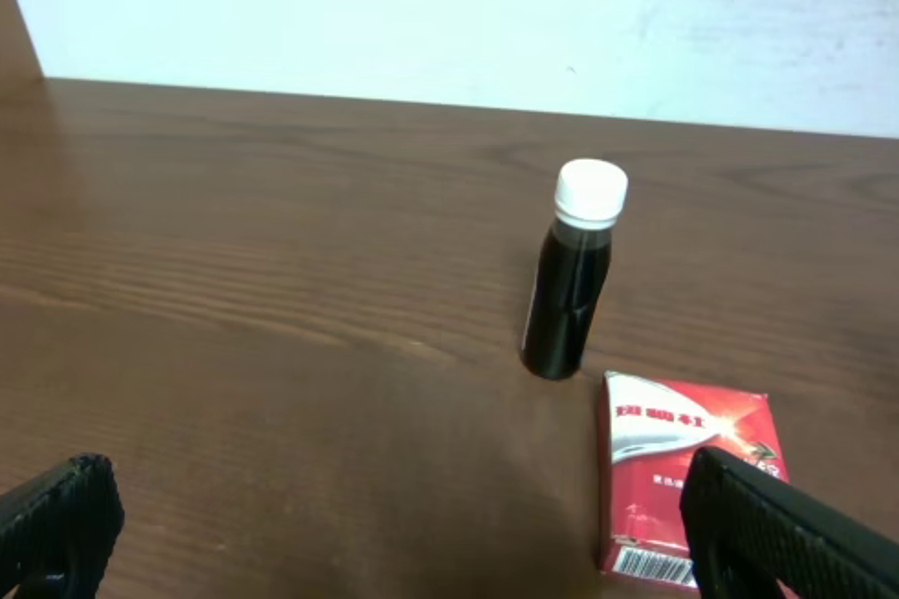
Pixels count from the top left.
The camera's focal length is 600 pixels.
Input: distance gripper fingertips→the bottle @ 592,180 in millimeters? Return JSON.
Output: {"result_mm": 194}
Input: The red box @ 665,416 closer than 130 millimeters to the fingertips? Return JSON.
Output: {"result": false}
